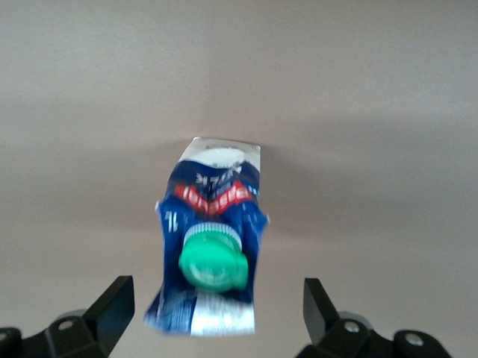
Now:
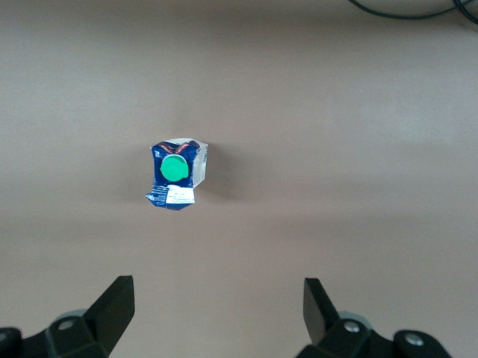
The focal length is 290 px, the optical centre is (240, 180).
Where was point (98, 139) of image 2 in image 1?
[79, 131]
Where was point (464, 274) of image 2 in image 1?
out of view
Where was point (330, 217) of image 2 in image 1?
[442, 271]
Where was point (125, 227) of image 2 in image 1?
[125, 264]
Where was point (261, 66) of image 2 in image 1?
[374, 11]
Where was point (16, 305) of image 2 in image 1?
out of view
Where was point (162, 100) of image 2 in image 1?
[187, 68]
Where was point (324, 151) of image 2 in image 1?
[457, 170]
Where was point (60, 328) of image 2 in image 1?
on the gripper
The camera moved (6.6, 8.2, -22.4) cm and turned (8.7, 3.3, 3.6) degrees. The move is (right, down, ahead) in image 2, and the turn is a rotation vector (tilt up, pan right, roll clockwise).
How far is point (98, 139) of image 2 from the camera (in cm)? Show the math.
In image 1: (79, 131)
Lens distortion: small
Corrected for the turn = (79, 131) rotated by (-8.7, -3.3, -3.6) degrees = (57, 185)
Parallax in y = 185 − 139 = 46 px
Pixels from centre = 185 − 180 = 5 px
Depth = (focal length × move down − pixels from centre × move ahead) / parallax = (290 × 8.2 − 5 × (-22.4)) / 46 = (2378 − (-112)) / 46 = 2490 / 46 = 54.1 cm
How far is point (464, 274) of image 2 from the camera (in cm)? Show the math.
In image 1: out of view, so can't triangulate
Estimated depth ≈ 62.1 cm
